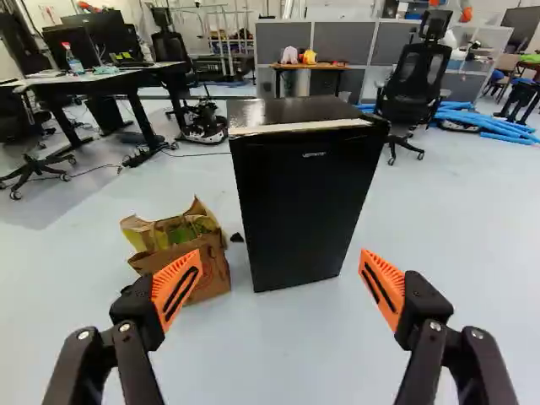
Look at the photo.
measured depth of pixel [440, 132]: 2.7 m
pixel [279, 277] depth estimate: 1.0 m
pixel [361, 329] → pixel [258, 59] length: 3.5 m
